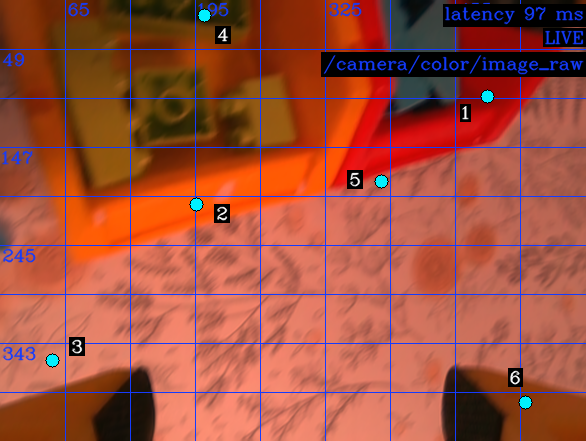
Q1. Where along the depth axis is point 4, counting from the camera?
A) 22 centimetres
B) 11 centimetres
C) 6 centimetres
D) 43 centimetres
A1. A) 22 centimetres

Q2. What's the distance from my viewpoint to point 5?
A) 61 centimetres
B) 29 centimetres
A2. B) 29 centimetres

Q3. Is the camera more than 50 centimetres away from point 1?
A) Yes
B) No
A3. B) No

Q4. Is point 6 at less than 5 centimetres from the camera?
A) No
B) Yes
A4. A) No

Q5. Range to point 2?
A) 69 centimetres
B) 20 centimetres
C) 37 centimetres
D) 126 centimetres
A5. B) 20 centimetres

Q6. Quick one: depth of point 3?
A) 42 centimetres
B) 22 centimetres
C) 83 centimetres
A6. B) 22 centimetres

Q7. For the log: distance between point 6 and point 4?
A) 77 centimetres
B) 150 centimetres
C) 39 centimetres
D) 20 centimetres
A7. D) 20 centimetres

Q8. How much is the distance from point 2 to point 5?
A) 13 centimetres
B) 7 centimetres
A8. A) 13 centimetres

